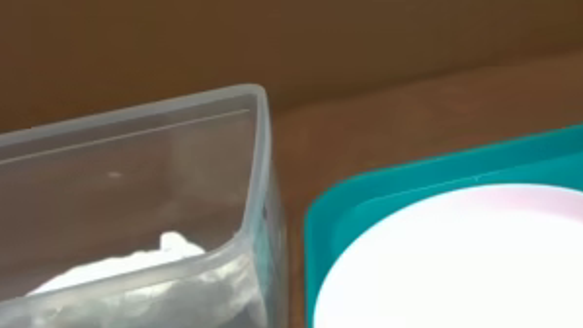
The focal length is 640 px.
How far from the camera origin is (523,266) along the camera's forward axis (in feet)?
1.105

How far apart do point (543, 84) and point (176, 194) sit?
1.067ft

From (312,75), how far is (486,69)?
168 mm

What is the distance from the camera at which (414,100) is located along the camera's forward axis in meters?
0.574

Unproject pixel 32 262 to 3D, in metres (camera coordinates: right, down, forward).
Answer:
(-0.174, 0.068, 0.472)

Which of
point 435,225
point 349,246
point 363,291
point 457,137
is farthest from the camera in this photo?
point 457,137

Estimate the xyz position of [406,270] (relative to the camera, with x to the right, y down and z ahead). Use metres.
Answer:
(0.066, 0.061, 0.356)

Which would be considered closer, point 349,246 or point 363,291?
point 363,291

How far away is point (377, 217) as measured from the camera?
42.1 cm

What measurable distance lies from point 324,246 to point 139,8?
31.0 cm

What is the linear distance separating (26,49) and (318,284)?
1.309 ft

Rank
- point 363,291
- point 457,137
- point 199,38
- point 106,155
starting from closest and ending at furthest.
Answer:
1. point 363,291
2. point 106,155
3. point 457,137
4. point 199,38

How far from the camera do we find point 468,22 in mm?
579

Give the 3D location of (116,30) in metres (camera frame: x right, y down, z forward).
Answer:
(-0.153, -0.120, 0.607)

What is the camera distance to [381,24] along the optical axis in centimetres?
58.5

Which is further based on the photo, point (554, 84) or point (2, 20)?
point (2, 20)

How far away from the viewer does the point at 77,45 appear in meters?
0.618

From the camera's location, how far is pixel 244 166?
43.5 centimetres

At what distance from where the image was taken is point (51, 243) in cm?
46.5

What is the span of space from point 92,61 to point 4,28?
0.076m

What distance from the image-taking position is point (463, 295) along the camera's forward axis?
1.089 ft

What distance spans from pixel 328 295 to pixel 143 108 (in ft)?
0.588
